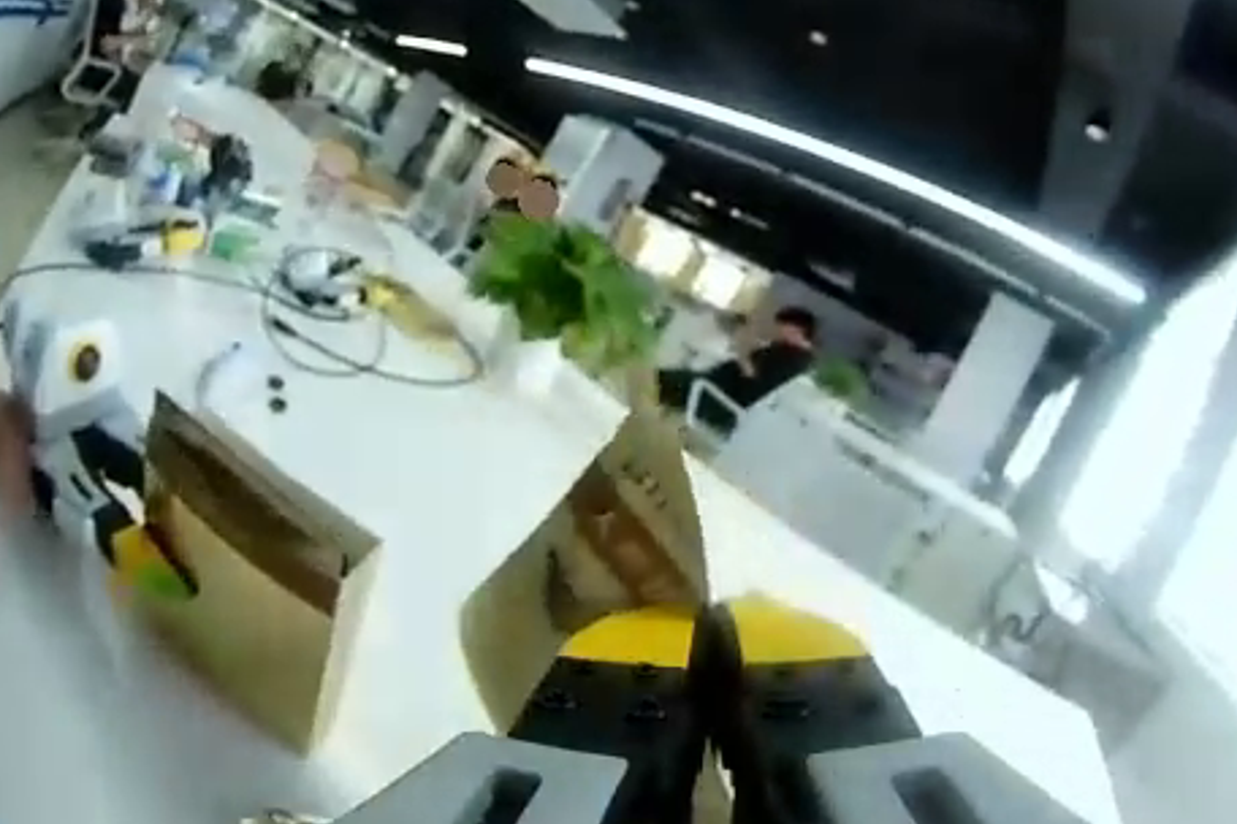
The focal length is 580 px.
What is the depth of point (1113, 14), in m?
1.649
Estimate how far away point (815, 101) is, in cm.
370.7
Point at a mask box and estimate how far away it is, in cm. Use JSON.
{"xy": [259, 586], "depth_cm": 17.4}
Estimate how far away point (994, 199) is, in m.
3.675
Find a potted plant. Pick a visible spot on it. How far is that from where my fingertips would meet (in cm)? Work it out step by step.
Where the fingertips would meet: at (752, 577), depth ≈ 12.8 cm
Potted plant: at (565, 288), depth ≈ 91.2 cm
Forward = object depth − fingertip depth = 91.2 − 12.8 = 78.4 cm
Right of the fingertips ≈ -23.6 cm
Down from the fingertips ≈ -14.3 cm
Total distance = √(forward² + right² + down²) = √(78.4² + (-23.6)² + (-14.3)²) = 83.1 cm
